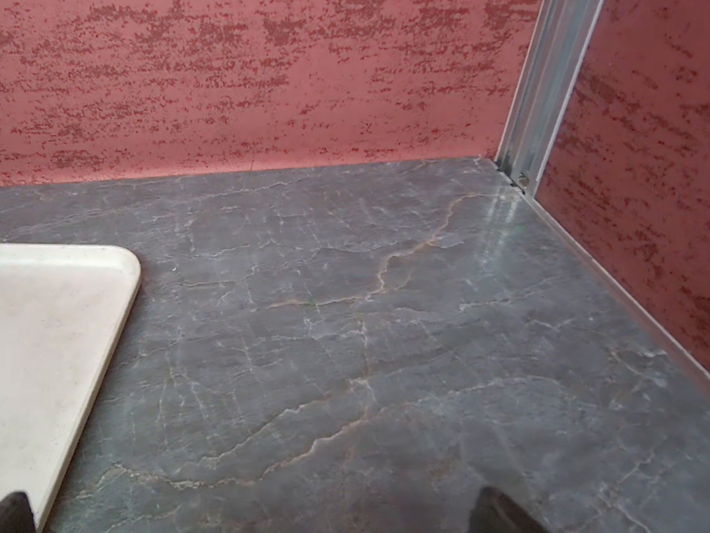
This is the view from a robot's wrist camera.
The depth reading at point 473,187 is 43.5 cm.
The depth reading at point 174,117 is 41.3 cm.
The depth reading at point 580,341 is 30.2 cm.
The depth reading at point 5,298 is 26.2 cm.
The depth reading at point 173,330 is 26.6 cm.
